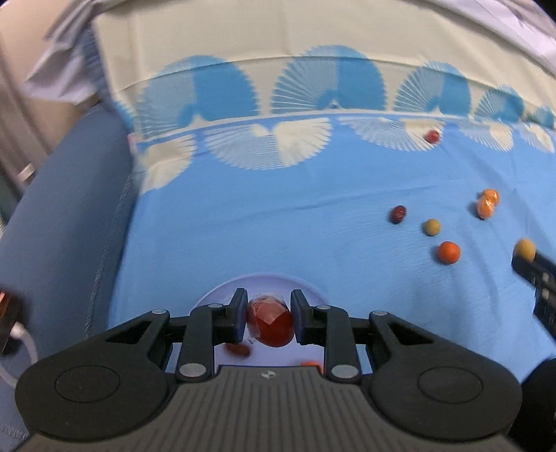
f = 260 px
Where along the depth axis is the surface at x=264, y=166, counting from the camera (centimetres)? Round it.
Answer: Roughly 48 cm
What's nearer the camera in this picture, the surface at x=368, y=269 or the surface at x=315, y=57?
Answer: The surface at x=368, y=269
whats closer to the camera the surface at x=228, y=321 or the surface at x=93, y=135
Answer: The surface at x=228, y=321
